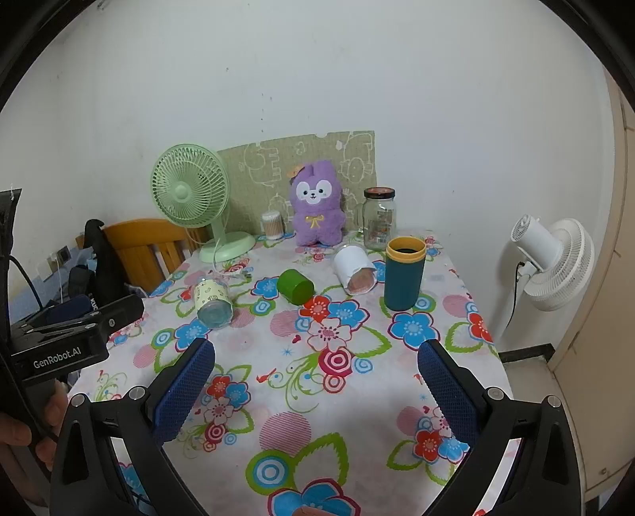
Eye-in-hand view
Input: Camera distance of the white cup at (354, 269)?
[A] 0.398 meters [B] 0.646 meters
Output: [A]
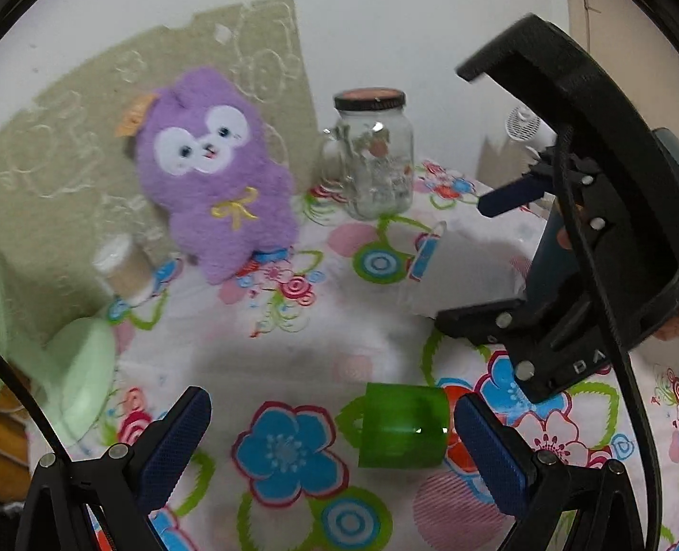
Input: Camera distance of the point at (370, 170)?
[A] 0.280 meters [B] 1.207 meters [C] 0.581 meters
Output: [A]
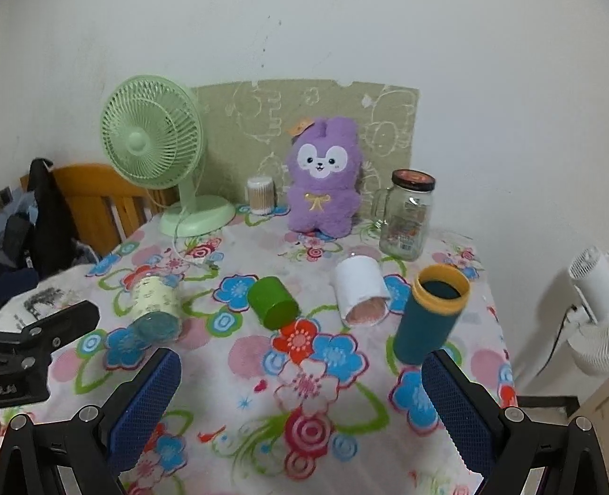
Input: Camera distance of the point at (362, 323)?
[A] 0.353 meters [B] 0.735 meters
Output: [A]
